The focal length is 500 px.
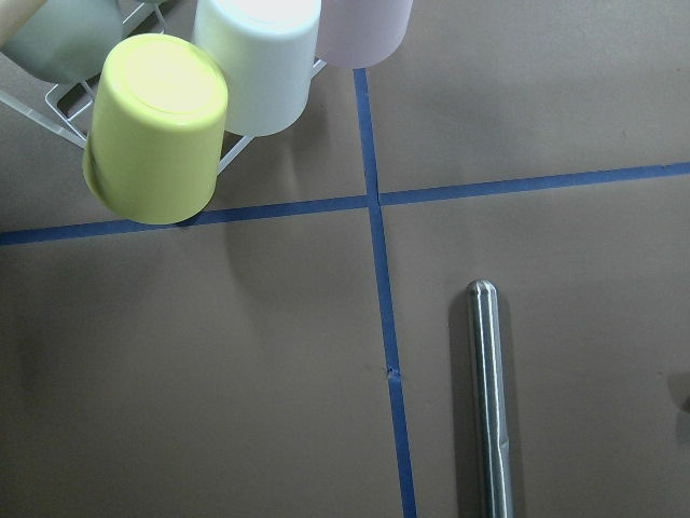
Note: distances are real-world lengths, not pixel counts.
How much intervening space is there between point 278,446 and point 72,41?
30.0 centimetres

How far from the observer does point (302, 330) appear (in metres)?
0.381

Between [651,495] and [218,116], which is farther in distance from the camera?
[651,495]

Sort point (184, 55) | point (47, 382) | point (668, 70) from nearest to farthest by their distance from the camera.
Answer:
point (184, 55)
point (47, 382)
point (668, 70)

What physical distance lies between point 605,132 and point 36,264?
0.452 metres

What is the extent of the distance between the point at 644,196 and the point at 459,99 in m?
0.165

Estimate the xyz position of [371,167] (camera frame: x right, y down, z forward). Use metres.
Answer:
(0.020, -0.073, 0.390)

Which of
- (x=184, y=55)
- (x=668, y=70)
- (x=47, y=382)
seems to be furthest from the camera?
(x=668, y=70)

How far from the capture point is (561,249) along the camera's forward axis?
39.1 cm

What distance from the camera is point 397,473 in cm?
37.8

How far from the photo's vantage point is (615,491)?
38.2cm

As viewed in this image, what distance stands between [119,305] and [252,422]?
133 millimetres

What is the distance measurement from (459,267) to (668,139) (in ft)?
0.652

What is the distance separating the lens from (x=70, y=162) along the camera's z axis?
0.382 metres

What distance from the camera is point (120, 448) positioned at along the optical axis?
1.219 ft

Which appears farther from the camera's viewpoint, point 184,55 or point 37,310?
point 37,310

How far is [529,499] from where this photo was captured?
38.0cm

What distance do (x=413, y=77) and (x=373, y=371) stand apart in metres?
0.232

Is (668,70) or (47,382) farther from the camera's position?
(668,70)

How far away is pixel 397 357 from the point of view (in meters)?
0.382

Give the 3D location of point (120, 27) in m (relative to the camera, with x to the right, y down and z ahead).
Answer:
(-0.142, -0.148, 0.315)

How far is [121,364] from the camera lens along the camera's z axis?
0.375 m

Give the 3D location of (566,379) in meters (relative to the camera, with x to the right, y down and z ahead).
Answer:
(0.170, 0.090, 0.386)
